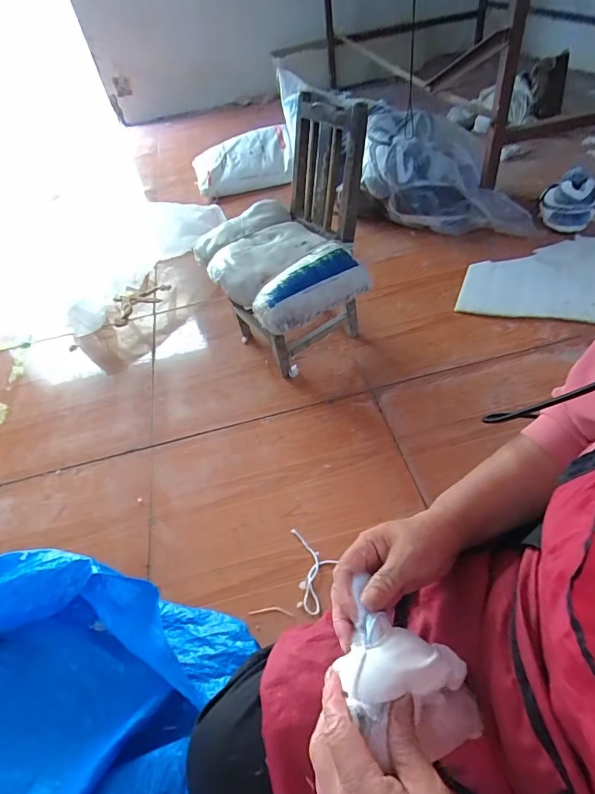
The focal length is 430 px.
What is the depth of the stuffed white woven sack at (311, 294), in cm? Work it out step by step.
Edges: (259, 323), (357, 260)
Physical span ≈ 27.1 cm
Apparent span = √((357 − 259)² + (323 − 260)²) = 117 px
Distance from the camera = focal length × physical span ÷ apparent span = 430 × 27.1 ÷ 117 = 99.6 cm
